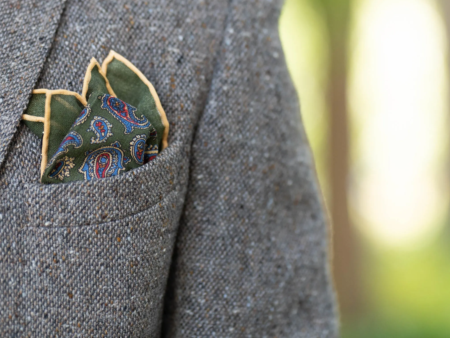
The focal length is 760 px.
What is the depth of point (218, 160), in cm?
52.1
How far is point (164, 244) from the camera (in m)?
0.494
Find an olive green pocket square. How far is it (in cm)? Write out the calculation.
Position in the image: (99, 123)
Opposite edges: (43, 146), (159, 98)
Apparent size = √((159 − 43)² + (146 − 98)²) = 126 px
Physical size ≈ 7.9 cm
Depth = focal length × physical size / apparent size = 760 × 7.9 / 126 = 47.7 cm
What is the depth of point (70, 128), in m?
0.476
